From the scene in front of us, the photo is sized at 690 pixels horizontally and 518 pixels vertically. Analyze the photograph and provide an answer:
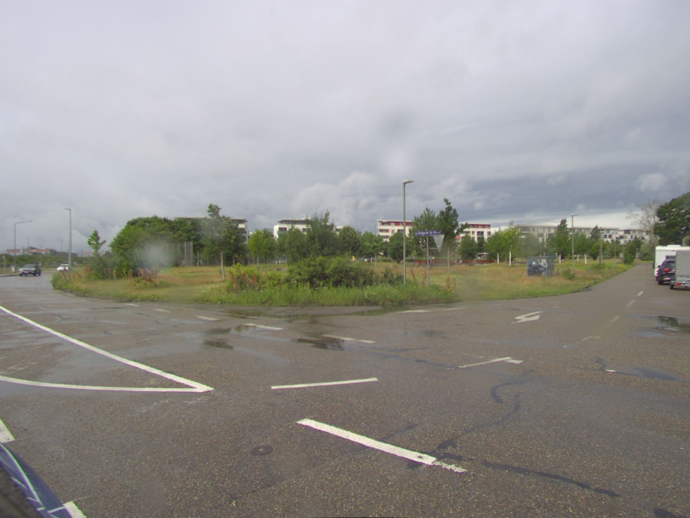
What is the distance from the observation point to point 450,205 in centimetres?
3805

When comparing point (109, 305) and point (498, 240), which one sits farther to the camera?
point (498, 240)

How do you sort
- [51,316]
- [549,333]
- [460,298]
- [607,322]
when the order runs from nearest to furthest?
[549,333] → [607,322] → [51,316] → [460,298]

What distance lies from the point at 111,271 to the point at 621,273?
59049 mm

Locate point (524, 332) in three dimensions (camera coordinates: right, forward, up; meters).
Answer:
(4.06, 9.57, -1.62)

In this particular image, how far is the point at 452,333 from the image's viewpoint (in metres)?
9.90

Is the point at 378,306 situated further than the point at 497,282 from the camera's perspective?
No

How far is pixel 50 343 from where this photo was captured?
919 cm

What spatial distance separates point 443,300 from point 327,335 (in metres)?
5.21

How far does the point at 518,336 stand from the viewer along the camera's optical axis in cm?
921

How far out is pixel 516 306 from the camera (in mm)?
16183

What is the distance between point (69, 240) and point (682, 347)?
60413mm

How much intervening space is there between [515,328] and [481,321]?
1796 mm

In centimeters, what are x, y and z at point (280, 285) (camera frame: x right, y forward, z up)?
(-294, 2009, -117)

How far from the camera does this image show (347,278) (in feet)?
65.7

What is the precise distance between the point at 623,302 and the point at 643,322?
21.4 feet

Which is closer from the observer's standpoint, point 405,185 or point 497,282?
point 405,185

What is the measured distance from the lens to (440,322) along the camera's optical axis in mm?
11638

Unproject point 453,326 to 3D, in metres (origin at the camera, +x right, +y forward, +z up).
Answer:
(2.79, 10.99, -1.69)

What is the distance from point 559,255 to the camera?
7531 cm

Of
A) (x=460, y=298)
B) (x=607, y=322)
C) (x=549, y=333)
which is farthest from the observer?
(x=460, y=298)

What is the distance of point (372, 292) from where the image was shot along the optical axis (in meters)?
18.1

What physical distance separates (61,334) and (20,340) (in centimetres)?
96
